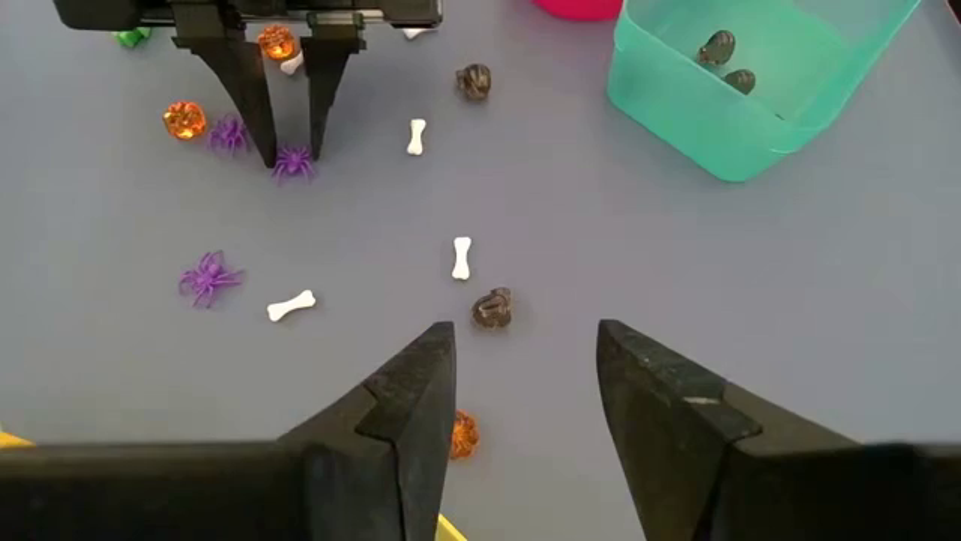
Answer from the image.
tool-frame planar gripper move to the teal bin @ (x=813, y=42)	23.1 cm right; 8.6 cm up
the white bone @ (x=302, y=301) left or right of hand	Left
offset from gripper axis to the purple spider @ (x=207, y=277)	16.0 cm left; 4.2 cm down
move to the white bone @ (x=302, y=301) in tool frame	10.6 cm left; 5.3 cm down; 14.3 cm forward
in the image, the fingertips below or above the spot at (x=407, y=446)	Above
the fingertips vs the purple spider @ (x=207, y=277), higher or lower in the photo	Lower
